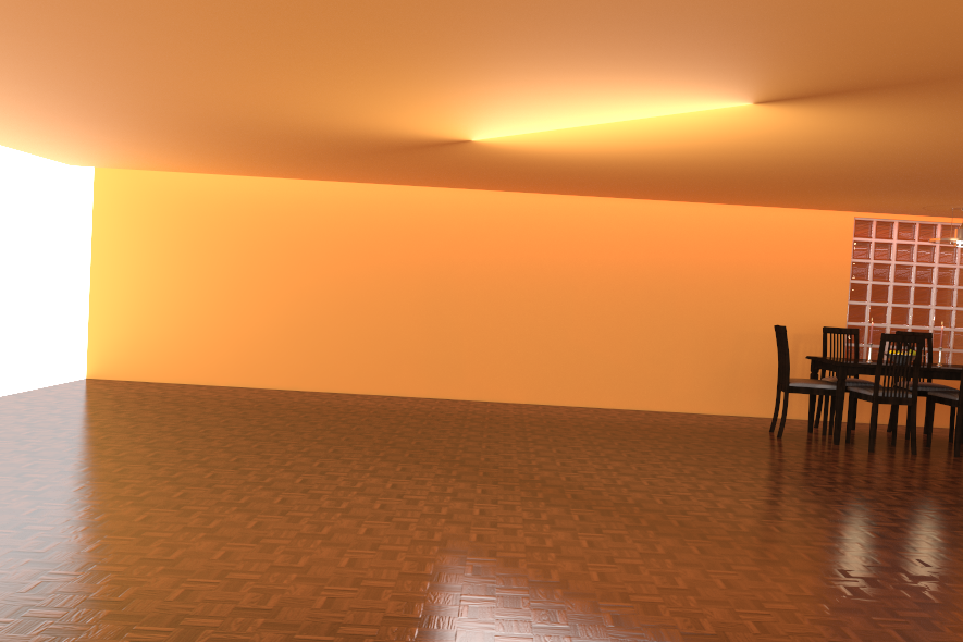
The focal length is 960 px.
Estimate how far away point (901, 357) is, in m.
6.958
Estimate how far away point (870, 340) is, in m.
6.883
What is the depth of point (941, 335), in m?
6.970
